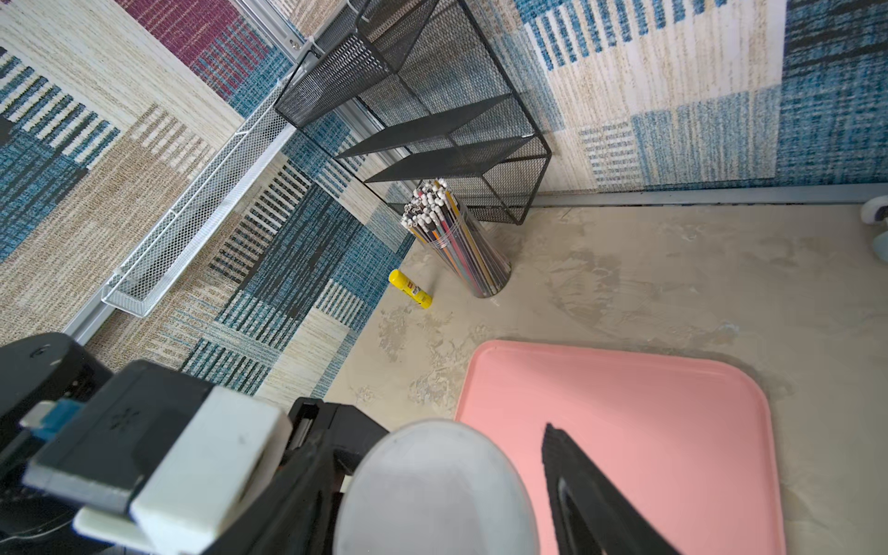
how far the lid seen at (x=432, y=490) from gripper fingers Approx. 11 millimeters.
